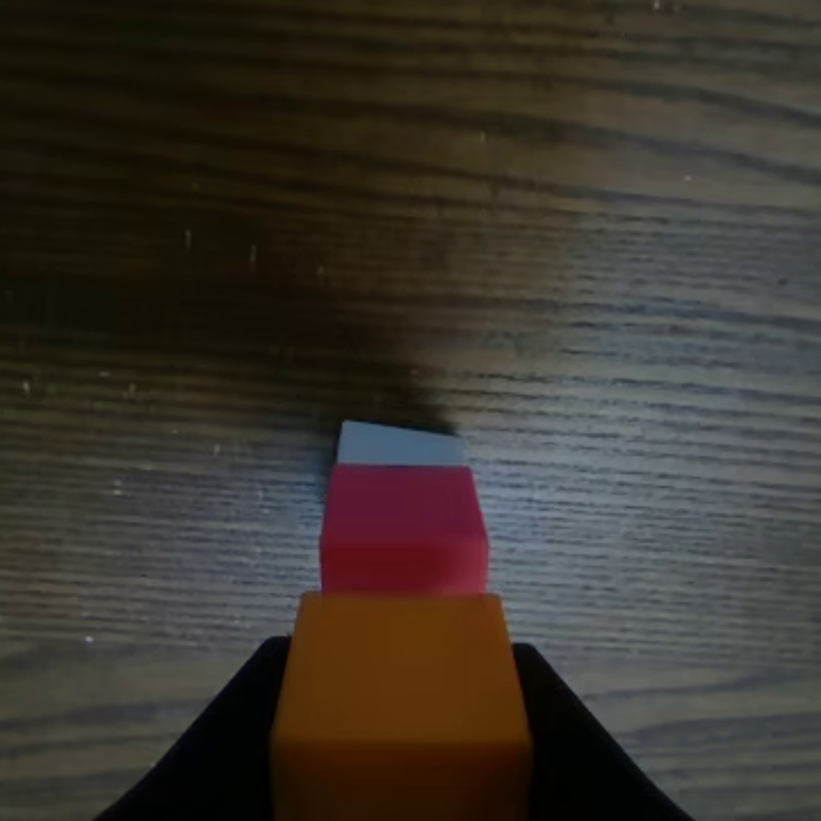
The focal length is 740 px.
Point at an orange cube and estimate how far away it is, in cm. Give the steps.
Pixel: (397, 744)
Edges: (279, 706), (523, 706)
Size in pixels = 523 − 279 = 244 px
True size ≈ 2.6 cm
Distance from the camera = focal length × true size / size in pixels = 740 × 2.6 / 244 = 7.9 cm
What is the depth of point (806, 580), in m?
0.176
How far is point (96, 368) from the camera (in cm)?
15.5
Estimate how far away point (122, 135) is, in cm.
13.9
